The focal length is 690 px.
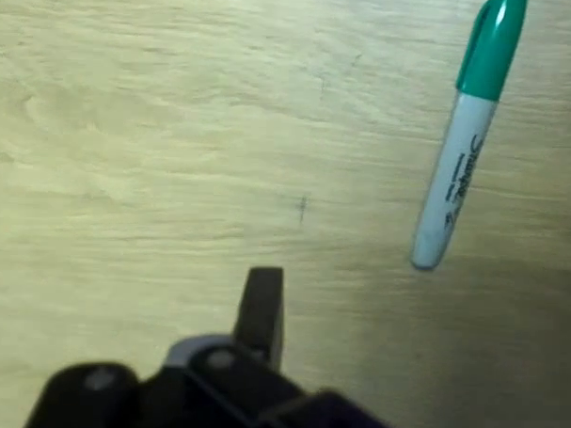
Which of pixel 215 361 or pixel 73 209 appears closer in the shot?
pixel 215 361

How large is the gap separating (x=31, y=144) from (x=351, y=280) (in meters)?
0.187

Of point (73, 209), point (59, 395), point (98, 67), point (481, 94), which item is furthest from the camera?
point (73, 209)

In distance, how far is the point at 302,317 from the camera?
0.378m

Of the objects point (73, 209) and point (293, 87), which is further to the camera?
point (73, 209)

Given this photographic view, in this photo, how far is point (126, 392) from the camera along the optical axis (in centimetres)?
10.7

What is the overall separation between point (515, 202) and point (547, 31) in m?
0.083

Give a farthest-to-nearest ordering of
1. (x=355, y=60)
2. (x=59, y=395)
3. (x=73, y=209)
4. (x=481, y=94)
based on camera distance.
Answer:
(x=73, y=209) > (x=355, y=60) > (x=481, y=94) > (x=59, y=395)

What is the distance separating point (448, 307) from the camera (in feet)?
1.180

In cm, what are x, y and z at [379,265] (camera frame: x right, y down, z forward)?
(5.0, 2.7, 36.1)

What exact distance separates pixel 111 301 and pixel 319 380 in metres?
0.126

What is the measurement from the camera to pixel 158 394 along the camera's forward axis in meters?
0.115

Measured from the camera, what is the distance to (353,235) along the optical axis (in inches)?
14.17

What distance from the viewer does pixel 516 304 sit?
352 mm

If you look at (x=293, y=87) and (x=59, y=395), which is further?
(x=293, y=87)

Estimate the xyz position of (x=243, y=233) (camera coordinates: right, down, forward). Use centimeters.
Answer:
(-2.2, 1.1, 37.1)

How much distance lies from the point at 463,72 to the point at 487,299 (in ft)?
0.386

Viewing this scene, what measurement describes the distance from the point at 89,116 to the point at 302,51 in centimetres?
11.8

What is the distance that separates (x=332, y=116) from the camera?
0.346 meters

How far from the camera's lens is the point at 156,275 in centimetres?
38.8

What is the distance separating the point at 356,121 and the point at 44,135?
16.8cm

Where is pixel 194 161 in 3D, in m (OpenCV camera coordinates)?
(-0.047, -0.028, 0.366)

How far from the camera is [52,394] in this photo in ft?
0.350
